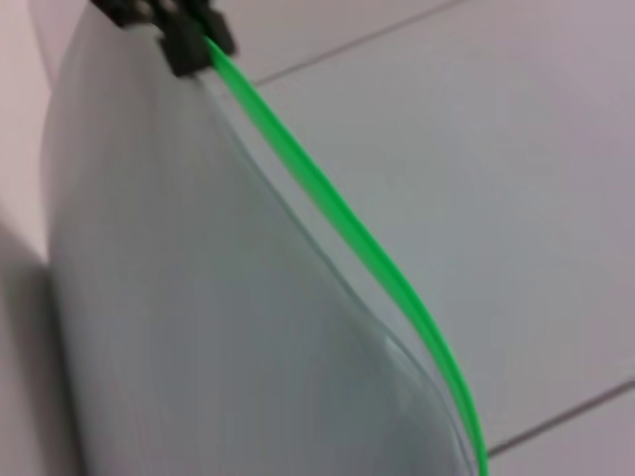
Q: Check: pixel 428,207 nearer than 9.3 inches to camera?
A: No.
Q: Give me the range from the camera to pixel 558,406.
A: 15.4 inches, roughly.
Q: How far off is pixel 483,70 from whoever took this picture?
A: The camera is 21.4 inches from pixel 483,70.
Q: What depth does the camera see pixel 554,256 at?
A: 17.0 inches, roughly.
Q: Range to pixel 486,292?
A: That's 17.0 inches.
Q: What depth would a depth sensor at the camera report for pixel 50,63?
A: The depth is 26.1 inches.
Q: Taking 9 inches as the threshold, is pixel 530,389 beyond it from the camera?
A: Yes.
